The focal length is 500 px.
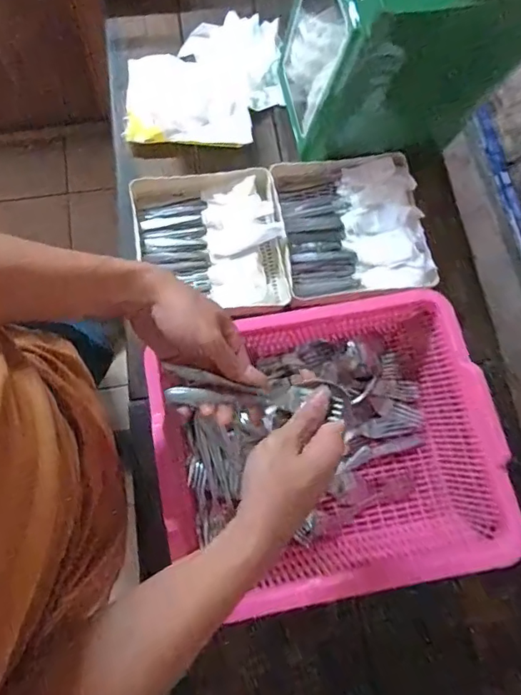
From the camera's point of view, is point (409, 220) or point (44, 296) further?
point (409, 220)

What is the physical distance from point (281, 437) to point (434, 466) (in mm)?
358

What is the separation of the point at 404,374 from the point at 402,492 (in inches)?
5.95

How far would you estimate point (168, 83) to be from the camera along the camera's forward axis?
2.517 ft

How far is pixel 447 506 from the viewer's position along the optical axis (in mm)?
718

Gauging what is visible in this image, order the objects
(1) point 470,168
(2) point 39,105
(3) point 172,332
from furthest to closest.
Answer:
(1) point 470,168 > (2) point 39,105 > (3) point 172,332

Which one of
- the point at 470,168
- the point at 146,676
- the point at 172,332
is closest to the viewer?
the point at 146,676

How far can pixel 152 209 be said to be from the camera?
2.408ft

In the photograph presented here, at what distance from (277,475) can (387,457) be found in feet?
1.128

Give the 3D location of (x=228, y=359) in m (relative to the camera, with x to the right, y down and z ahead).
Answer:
(-0.031, 0.008, 0.464)

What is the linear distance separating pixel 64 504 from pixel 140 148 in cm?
56.1

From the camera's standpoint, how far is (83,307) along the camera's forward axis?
0.429 meters

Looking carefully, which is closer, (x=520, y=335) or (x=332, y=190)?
(x=332, y=190)

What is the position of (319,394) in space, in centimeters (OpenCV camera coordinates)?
(5.0, 3.7, 47.6)

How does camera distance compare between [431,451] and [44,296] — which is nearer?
[44,296]

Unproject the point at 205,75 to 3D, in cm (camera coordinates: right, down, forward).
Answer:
(-9.1, -46.0, 77.8)

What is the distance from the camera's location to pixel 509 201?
1434 millimetres

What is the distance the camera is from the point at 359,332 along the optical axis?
29.11 inches

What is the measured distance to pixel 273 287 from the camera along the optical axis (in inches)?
28.20

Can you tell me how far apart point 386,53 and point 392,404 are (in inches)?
17.70

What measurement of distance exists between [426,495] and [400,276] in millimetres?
289

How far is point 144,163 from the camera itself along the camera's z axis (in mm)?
760

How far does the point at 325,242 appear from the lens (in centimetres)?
77.5
